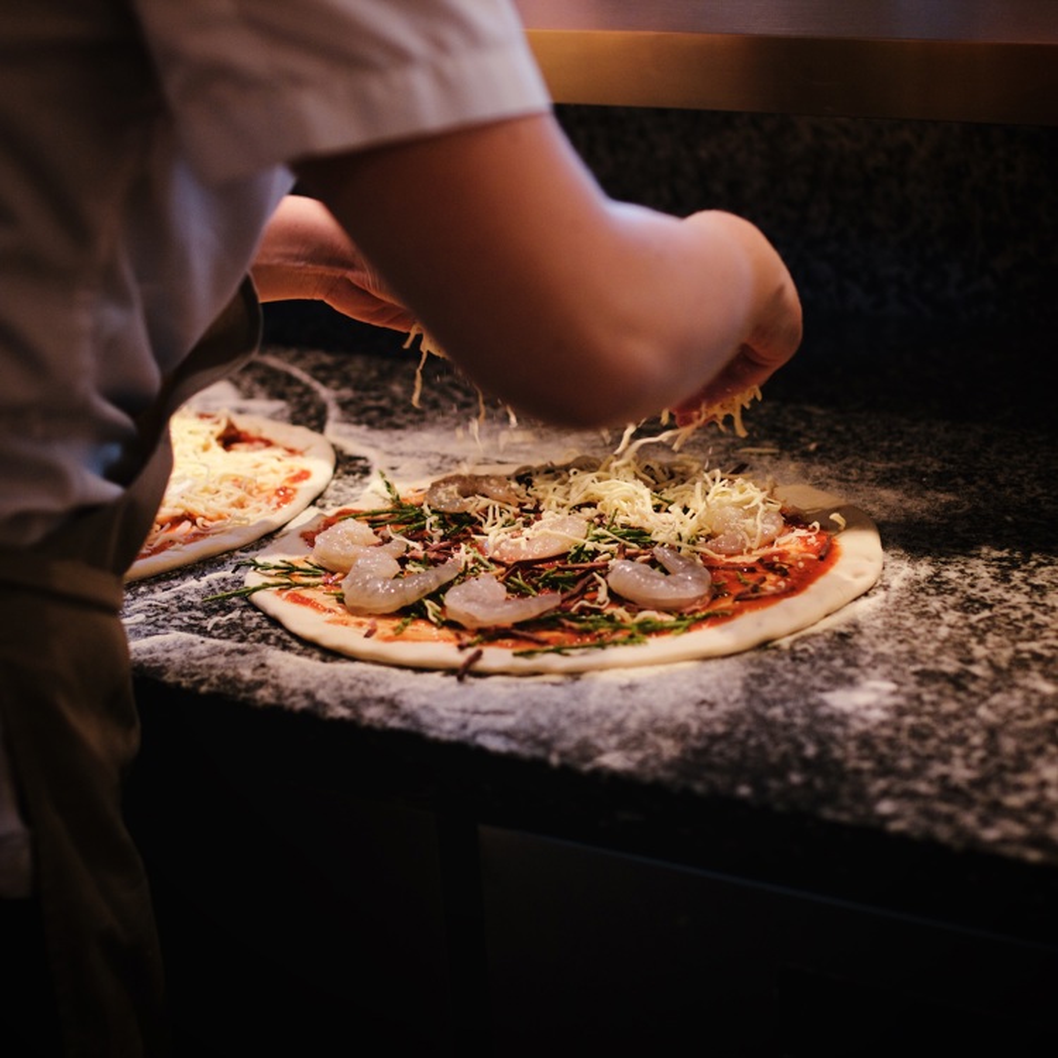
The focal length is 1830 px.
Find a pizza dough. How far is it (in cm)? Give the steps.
Position in the image: (521, 655)
Endpoints: (239, 593), (876, 576)
Span in pixels = √((876 − 239)² + (593 − 576)²) = 637 px
Real span ≈ 30.2 cm
Distance = focal length × real span / span in pixels = 1830 × 30.2 / 637 = 86.8 cm
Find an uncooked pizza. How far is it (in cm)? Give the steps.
Position in the image: (564, 567)
Endpoints: (243, 590), (880, 550)
Span in pixels = √((880 − 243)² + (590 − 550)²) = 638 px
Real span ≈ 31.8 cm
Distance = focal length × real span / span in pixels = 1830 × 31.8 / 638 = 91.2 cm
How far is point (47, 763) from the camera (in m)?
0.73
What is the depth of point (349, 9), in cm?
59.1
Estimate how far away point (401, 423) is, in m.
1.17
